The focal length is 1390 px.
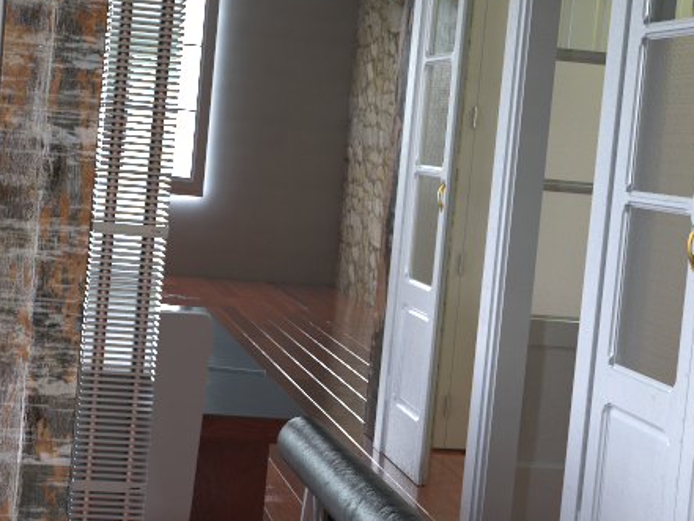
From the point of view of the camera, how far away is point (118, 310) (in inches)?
82.2

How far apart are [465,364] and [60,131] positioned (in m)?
3.99

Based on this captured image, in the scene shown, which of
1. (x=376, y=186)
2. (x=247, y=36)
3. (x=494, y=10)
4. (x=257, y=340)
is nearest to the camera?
(x=494, y=10)

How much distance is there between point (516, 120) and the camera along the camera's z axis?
453cm

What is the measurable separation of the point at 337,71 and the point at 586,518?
337 inches

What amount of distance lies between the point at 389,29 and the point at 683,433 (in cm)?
797

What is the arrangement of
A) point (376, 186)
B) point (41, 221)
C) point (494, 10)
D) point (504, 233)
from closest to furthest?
point (41, 221) → point (504, 233) → point (494, 10) → point (376, 186)

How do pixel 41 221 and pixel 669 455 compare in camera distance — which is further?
pixel 669 455

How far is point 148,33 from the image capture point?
6.80 feet

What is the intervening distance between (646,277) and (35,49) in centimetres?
199

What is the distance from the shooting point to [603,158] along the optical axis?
3.81m

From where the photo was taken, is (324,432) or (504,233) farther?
(504,233)

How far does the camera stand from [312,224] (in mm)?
12101

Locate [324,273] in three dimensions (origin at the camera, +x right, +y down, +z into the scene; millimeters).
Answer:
(-197, 107, 12170)

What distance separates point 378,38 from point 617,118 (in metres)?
7.68

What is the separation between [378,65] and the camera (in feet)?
36.6

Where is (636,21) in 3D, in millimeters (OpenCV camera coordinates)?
(748, -623, 3688)

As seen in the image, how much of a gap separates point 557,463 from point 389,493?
3.98 m

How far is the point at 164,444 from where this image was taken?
8.41ft

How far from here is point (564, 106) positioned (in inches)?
184

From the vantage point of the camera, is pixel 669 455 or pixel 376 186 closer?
pixel 669 455

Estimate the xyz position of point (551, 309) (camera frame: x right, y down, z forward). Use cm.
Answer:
(67, 16, 473)

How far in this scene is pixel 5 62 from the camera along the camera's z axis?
2034mm
